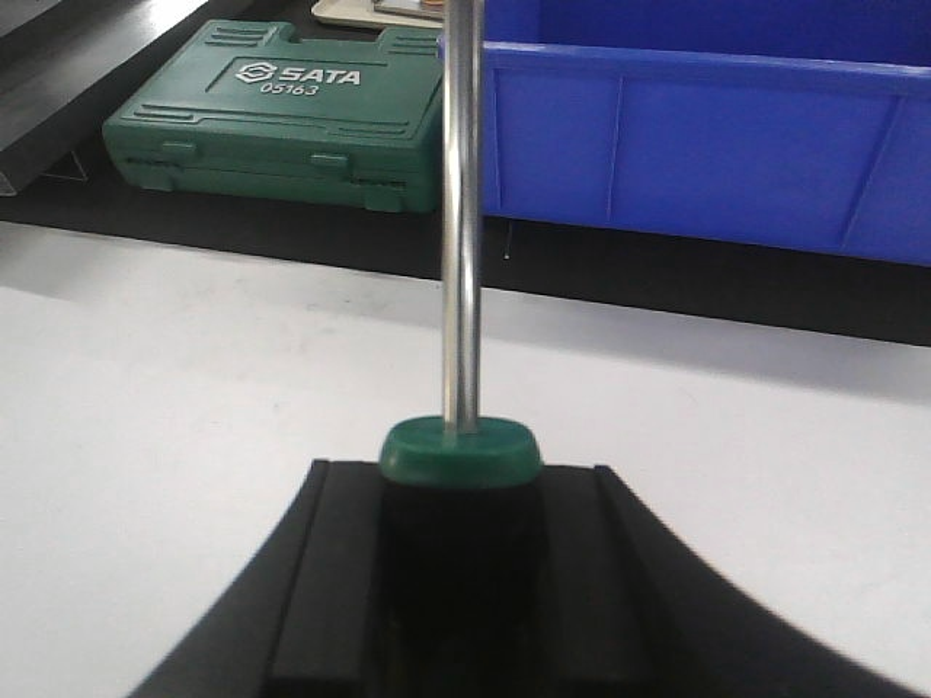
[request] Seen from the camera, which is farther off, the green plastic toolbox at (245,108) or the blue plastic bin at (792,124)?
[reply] The green plastic toolbox is further.
